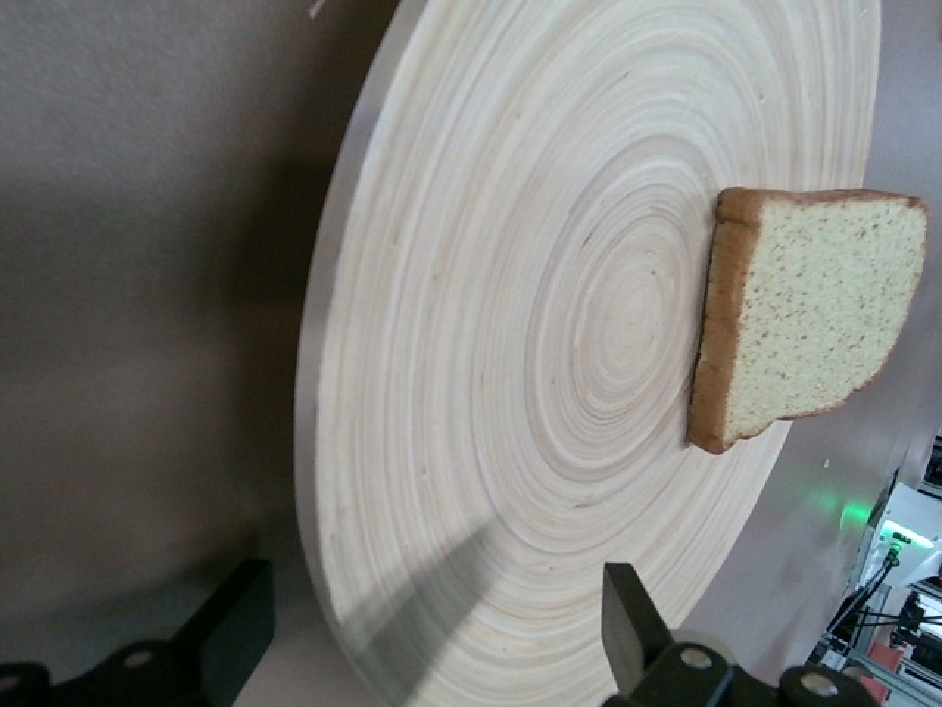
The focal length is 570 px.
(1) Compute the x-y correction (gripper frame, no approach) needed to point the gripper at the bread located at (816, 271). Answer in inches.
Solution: Go 6.2 in right and 3.7 in up.
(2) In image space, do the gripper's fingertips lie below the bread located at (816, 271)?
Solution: Yes.
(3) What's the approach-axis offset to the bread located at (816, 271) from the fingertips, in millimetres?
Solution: Approx. 89 mm.
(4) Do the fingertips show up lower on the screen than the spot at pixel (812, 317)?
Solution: Yes.
